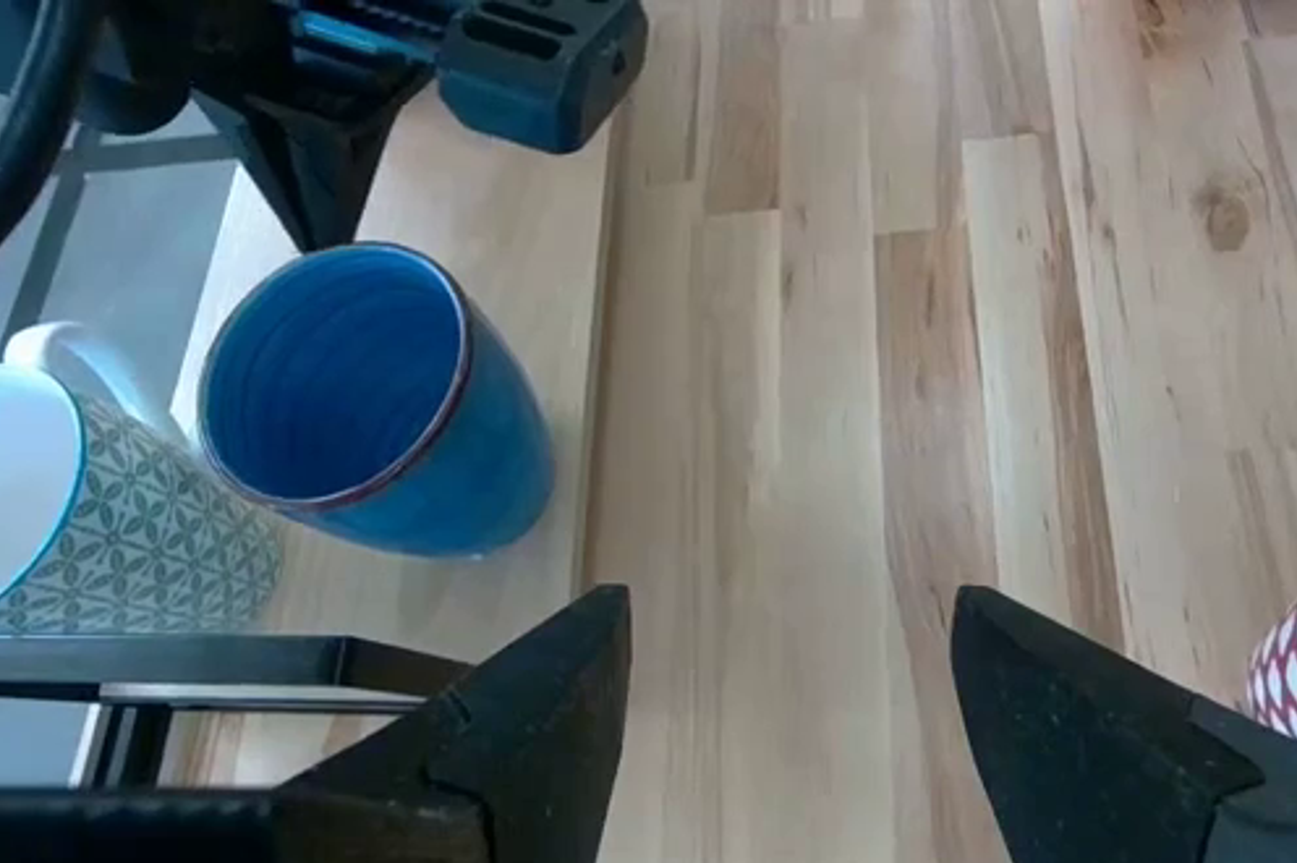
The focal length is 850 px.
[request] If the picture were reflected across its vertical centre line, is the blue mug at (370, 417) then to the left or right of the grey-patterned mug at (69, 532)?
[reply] Left.
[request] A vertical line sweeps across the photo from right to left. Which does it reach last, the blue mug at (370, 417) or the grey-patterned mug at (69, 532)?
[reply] The grey-patterned mug.
